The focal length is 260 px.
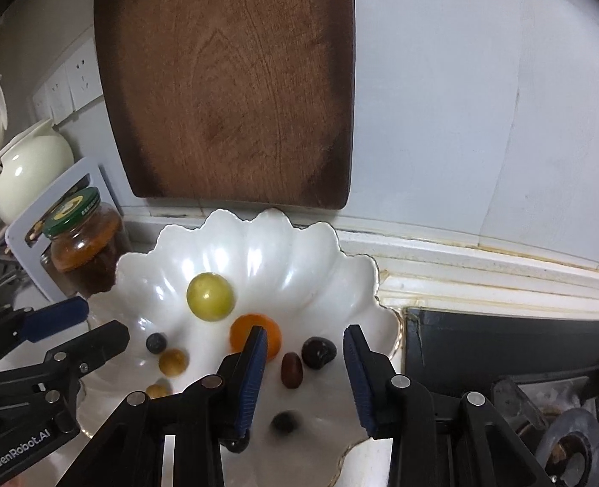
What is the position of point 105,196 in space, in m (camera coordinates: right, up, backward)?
(-0.296, 0.078, -0.315)

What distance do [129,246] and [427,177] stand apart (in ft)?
1.088

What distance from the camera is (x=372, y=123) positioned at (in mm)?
204

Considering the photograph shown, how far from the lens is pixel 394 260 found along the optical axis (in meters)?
0.281

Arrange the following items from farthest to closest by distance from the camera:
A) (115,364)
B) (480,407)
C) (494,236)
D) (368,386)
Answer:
(494,236), (115,364), (368,386), (480,407)

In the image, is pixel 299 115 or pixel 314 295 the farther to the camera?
pixel 314 295

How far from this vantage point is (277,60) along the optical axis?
159 millimetres

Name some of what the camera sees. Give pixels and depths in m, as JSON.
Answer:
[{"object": "dark round fruit", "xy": [319, 352], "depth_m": 0.197}, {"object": "dark red fruit", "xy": [292, 370], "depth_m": 0.192}]

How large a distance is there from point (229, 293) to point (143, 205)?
22.8 cm

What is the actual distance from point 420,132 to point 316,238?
14.2 cm

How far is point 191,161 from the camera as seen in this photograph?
236mm

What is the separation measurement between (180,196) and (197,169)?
0.046 metres

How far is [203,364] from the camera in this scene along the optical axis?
0.215 metres

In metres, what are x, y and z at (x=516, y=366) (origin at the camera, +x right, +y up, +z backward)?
(0.221, -0.120, -0.174)

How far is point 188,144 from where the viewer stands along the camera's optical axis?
0.224 meters

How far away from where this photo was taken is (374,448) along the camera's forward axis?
0.153 m

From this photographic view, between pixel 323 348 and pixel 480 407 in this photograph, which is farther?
pixel 323 348

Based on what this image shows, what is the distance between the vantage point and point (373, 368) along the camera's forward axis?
8.1cm
